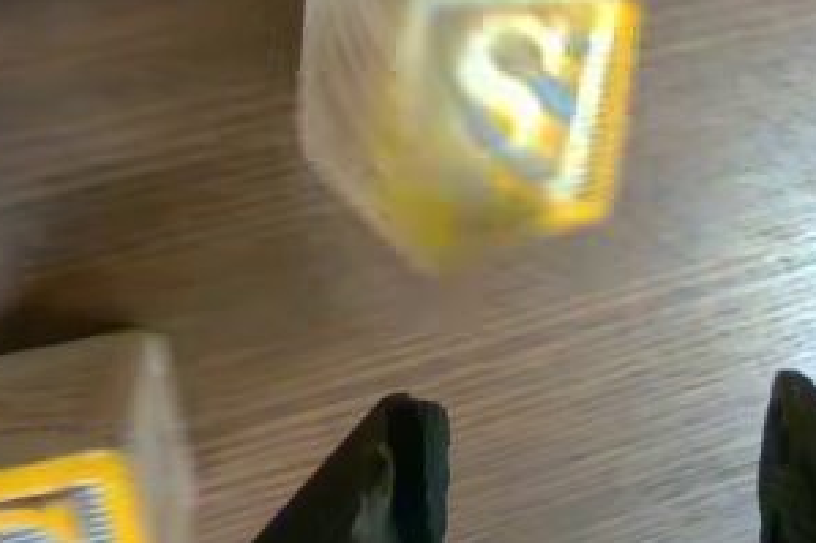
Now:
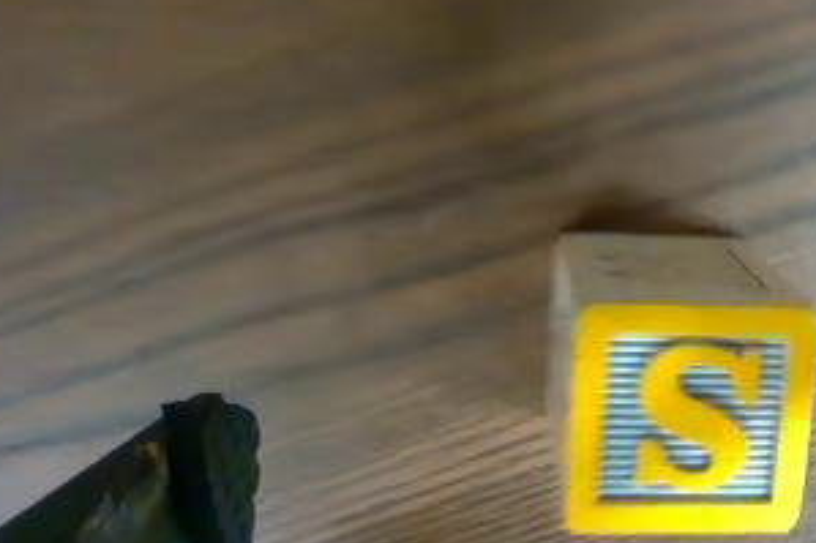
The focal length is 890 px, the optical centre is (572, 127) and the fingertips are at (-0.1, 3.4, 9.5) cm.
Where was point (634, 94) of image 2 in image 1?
out of view
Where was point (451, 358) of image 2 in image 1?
[197, 6]
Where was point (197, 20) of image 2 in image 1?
out of view
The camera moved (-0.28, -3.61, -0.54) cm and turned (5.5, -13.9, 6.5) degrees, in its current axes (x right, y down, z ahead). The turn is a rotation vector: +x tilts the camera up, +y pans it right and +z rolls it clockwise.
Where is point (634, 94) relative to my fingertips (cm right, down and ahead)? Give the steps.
Same point in image 1: out of view, so can't triangulate
Depth ≈ 13.4 cm
Right of the camera = (x − centre x) × depth ÷ focal length = (634 − 572) × 13.4 ÷ 890 = 0.9 cm
Down from the camera = (y − centre y) × depth ÷ focal length = (94 − 127) × 13.4 ÷ 890 = -0.5 cm
Offset = (right, down, depth) − fingertips = (0.9, -0.5, 13.4) − (-0.1, 3.4, 9.5) = (1.0, -3.9, 3.9) cm
If I closed now, would that point be between the fingertips? no
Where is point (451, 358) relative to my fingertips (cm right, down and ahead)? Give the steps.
Same point in image 1: (197, 6)
Lens distortion: small
Corrected for the turn = (197, 6) rotated by (-5.5, 13.9, -6.5) degrees = (428, 126)
Shift in y = 126 − 358 = -232 px
Pixels from centre = 126 − 127 = -1 px
Depth = (focal length × move down − pixels from centre × move ahead) ÷ shift = (890 × (-3.61) − (-1) × (-0.54)) ÷ (-232) = (-3212.9 − 0.54) ÷ (-232) = -3213.44 ÷ (-232) = 13.9 cm
Right of the camera = (x − centre x) × depth ÷ focal length = (451 − 572) × 13.9 ÷ 890 = -1.9 cm
Down from the camera = (y − centre y) × depth ÷ focal length = (358 − 127) × 13.9 ÷ 890 = 3.6 cm
Offset = (right, down, depth) − fingertips = (-1.9, 3.6, 13.9) − (-0.1, 3.4, 9.5) = (-1.8, 0.2, 4.4) cm
If I closed now, would that point be between the fingertips? no
